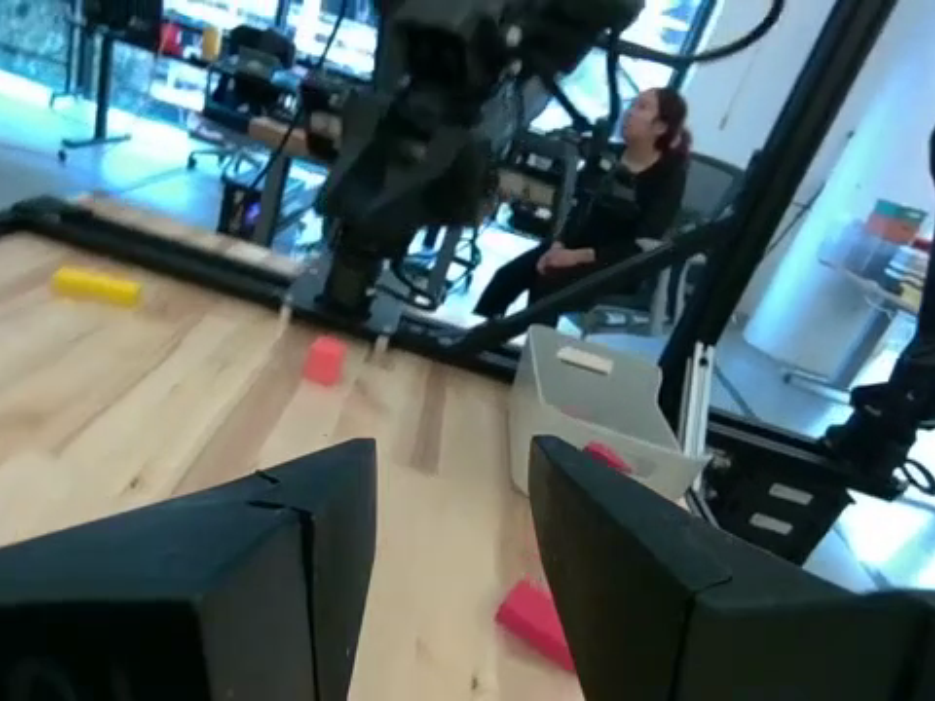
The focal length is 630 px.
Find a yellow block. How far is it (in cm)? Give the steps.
Location: (80, 283)
Opposite edges: (53, 279), (139, 293)
Size in the image = √((139 − 53)² + (293 − 279)²) = 87 px
True size ≈ 7.9 cm
Distance from the camera = focal length × true size ÷ size in the image = 630 × 7.9 ÷ 87 = 57.2 cm
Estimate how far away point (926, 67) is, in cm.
336.6
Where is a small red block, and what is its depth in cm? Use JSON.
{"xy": [326, 353], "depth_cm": 58.4}
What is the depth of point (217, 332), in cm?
61.4
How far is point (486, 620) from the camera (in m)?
0.382
